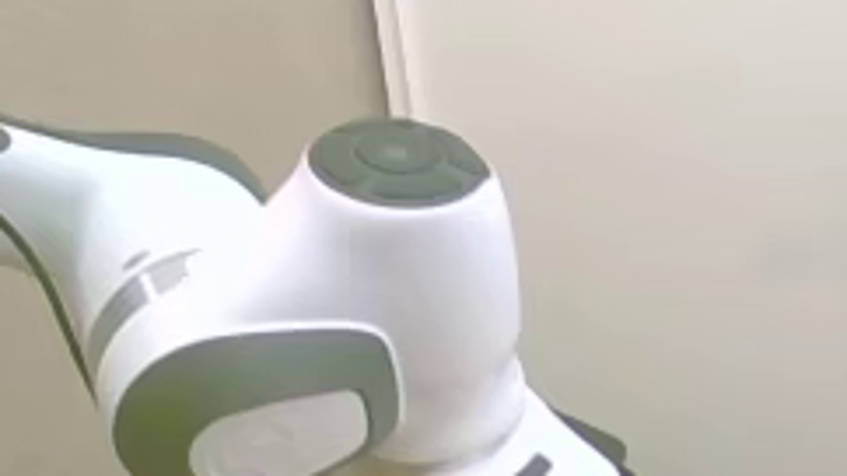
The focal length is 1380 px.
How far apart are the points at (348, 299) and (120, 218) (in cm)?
11.3
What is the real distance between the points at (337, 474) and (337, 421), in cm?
16.1
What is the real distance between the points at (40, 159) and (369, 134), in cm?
13.9
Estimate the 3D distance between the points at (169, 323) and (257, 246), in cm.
4.4
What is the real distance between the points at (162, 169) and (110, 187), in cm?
2.4
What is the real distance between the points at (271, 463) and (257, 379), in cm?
4.2
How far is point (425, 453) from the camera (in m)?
0.596
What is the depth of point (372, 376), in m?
0.534
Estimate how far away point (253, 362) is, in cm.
51.2
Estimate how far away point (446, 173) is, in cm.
52.8
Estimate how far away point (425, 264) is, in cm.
53.0
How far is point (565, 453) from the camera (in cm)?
62.0
